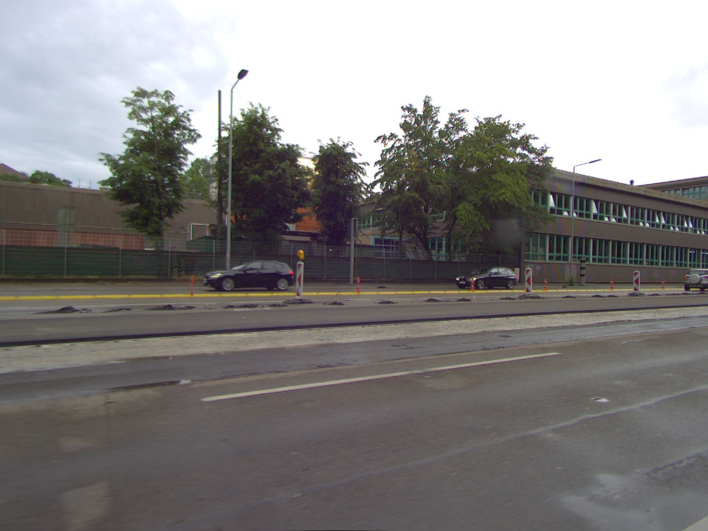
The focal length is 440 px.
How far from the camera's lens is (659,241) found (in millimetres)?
54173

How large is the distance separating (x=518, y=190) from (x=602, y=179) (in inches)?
808

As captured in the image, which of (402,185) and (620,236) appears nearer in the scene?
(402,185)

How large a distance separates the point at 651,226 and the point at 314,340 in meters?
58.3

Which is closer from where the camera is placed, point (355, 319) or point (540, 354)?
point (540, 354)

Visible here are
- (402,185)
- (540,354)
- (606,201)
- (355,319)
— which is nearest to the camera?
(540,354)

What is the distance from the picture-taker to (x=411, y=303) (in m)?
14.1

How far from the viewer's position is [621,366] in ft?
22.2

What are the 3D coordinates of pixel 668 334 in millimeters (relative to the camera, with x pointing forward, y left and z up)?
(10262, -7220, -1518)

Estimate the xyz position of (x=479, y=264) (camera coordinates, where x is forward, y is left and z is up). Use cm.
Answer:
(3805, -1084, 5)

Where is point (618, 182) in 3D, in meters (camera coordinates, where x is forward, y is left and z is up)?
(48.97, -28.96, 8.77)

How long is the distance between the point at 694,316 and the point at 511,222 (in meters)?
21.9

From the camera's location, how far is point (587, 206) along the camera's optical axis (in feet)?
152

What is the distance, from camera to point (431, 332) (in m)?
9.46

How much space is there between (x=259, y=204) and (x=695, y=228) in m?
60.3

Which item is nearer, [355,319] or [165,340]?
[165,340]

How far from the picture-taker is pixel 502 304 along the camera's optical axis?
49.2 ft

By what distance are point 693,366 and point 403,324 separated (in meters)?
5.35

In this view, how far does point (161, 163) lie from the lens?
25.8 metres

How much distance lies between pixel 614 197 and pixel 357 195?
33917 mm

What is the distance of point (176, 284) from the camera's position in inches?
865

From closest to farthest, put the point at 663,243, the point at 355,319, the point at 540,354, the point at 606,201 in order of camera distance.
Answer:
the point at 540,354
the point at 355,319
the point at 606,201
the point at 663,243

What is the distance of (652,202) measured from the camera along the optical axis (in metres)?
53.2
